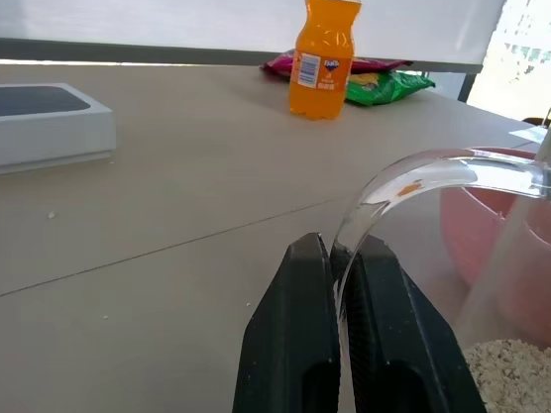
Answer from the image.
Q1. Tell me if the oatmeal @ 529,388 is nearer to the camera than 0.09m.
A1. No.

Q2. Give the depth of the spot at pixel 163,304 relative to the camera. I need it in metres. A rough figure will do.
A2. ~0.16m.

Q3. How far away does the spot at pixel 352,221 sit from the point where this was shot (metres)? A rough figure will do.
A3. ~0.08m.

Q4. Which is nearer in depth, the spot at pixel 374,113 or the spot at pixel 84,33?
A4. The spot at pixel 374,113.

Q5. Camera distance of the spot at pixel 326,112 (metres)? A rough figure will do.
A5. ~0.43m.

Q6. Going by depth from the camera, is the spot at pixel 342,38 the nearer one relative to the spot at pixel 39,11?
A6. Yes.

